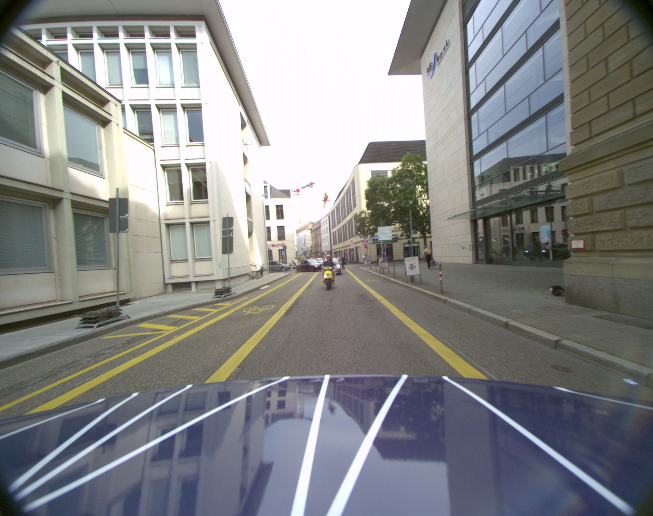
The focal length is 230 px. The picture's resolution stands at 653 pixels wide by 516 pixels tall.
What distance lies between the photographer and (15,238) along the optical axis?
699 cm

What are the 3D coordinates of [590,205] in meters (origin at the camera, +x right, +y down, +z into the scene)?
(5.39, -1.12, 4.69)

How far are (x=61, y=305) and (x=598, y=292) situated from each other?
14.6 m

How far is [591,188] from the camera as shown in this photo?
4.67 meters

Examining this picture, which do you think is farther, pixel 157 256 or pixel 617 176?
pixel 157 256

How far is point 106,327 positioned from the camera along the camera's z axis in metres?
6.42

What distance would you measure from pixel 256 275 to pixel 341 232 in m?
47.0

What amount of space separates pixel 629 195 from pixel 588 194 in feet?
2.02

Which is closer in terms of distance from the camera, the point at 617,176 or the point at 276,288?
the point at 617,176

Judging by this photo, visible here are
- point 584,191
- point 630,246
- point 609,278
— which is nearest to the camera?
point 630,246

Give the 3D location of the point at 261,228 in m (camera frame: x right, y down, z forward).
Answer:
(-6.77, -3.26, 23.28)

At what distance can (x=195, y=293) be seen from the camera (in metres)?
12.6

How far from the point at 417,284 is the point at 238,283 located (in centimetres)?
1138

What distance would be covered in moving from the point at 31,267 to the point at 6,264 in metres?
0.51

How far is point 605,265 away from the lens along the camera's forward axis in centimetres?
454

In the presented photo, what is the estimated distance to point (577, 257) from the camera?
199 inches

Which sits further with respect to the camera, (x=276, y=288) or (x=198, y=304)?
(x=276, y=288)

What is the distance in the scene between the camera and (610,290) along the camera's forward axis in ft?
14.4

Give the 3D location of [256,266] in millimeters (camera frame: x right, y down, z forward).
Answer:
(-6330, 554, 20431)

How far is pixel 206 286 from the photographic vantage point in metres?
12.8

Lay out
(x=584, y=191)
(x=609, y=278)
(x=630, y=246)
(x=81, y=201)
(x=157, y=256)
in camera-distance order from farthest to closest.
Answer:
(x=157, y=256) → (x=81, y=201) → (x=584, y=191) → (x=609, y=278) → (x=630, y=246)

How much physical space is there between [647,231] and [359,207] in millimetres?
38679

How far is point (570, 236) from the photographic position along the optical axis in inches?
203
